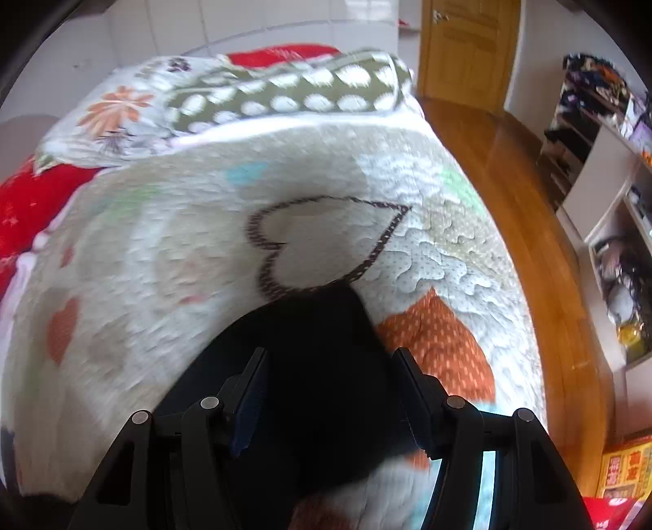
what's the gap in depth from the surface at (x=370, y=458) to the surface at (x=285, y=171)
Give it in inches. Just about 5.1 inches.
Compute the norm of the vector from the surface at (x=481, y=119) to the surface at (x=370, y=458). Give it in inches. About 95.1 inches, straight-line.
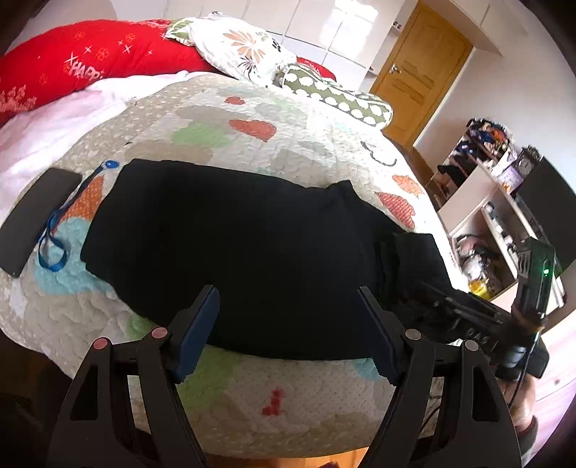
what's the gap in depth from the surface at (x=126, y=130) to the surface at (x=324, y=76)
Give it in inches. Just about 30.8 inches.
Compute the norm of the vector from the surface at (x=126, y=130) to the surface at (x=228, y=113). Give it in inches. About 8.3 inches, straight-line.
